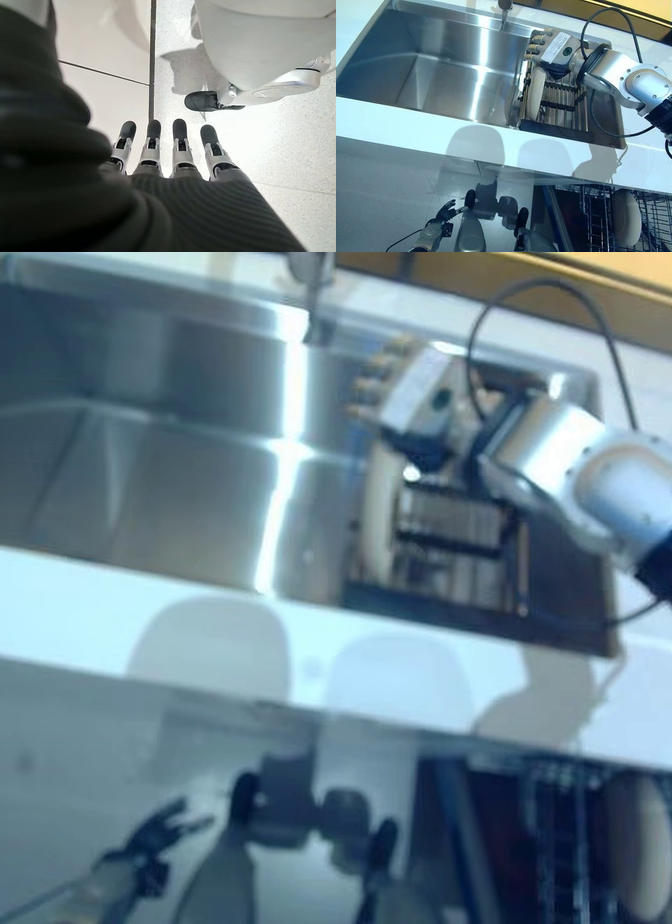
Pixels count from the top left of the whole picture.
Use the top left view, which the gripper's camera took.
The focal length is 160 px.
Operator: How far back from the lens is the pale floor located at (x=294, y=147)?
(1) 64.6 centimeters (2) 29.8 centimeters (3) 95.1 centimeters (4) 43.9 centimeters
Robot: (4) 43.9 centimeters
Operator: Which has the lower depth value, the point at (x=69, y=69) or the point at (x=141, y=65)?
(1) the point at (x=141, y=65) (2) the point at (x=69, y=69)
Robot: (2) the point at (x=69, y=69)
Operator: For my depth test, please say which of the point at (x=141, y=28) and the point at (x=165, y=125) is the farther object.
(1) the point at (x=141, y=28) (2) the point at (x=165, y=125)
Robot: (2) the point at (x=165, y=125)
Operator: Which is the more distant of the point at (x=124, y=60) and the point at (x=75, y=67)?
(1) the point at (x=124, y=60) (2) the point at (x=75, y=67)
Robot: (1) the point at (x=124, y=60)
